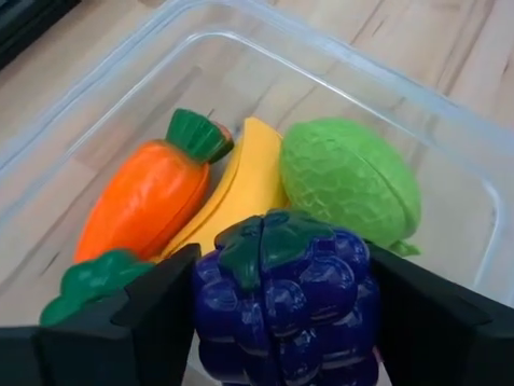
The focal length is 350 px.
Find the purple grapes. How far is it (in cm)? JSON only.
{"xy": [285, 297], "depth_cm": 7.2}
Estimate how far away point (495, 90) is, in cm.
22.4
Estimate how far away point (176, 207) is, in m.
0.15
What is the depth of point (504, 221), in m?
0.19
